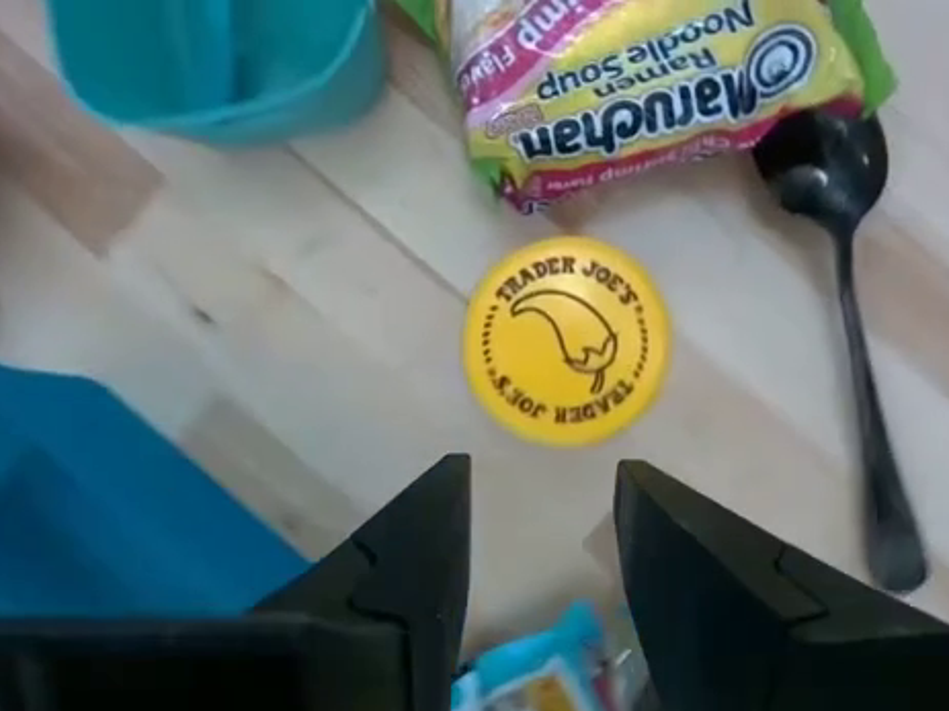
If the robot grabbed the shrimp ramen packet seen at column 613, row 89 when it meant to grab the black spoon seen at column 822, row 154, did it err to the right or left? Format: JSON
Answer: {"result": "left"}
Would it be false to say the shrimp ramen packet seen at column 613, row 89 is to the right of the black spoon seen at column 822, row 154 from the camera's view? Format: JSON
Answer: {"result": "yes"}
